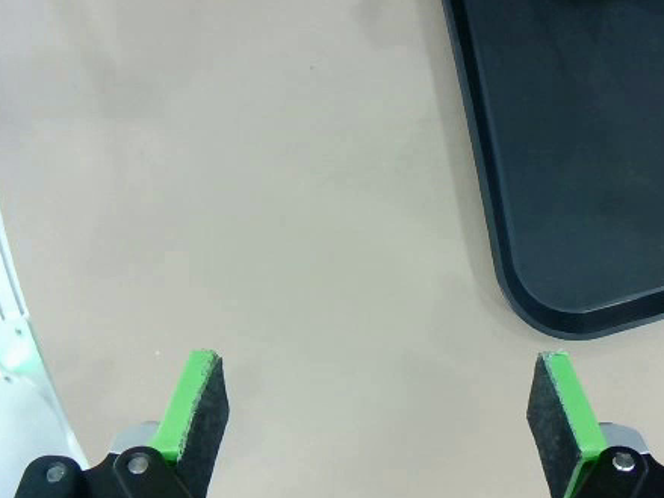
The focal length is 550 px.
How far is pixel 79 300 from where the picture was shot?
0.34 metres

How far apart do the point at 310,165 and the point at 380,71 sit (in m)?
0.07

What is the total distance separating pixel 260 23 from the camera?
0.978 ft

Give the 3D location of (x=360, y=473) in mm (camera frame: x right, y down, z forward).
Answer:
(18, 154, 357)

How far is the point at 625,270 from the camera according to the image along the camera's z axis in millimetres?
309

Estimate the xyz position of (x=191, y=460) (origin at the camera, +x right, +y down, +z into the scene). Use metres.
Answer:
(-0.029, 0.042, 0.102)

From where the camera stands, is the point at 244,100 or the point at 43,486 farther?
the point at 244,100

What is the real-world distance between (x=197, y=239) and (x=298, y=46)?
0.426ft

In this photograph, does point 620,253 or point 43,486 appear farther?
point 620,253

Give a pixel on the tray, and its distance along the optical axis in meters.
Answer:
[657, 155], 0.292 meters

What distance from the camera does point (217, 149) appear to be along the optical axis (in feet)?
1.04

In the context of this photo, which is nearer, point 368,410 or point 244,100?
point 244,100

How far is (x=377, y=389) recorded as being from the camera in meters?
0.34

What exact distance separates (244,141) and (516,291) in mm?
183

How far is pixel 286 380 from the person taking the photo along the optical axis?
0.34m

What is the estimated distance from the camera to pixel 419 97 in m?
0.30

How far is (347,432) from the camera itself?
0.35 metres

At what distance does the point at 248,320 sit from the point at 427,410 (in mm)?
128
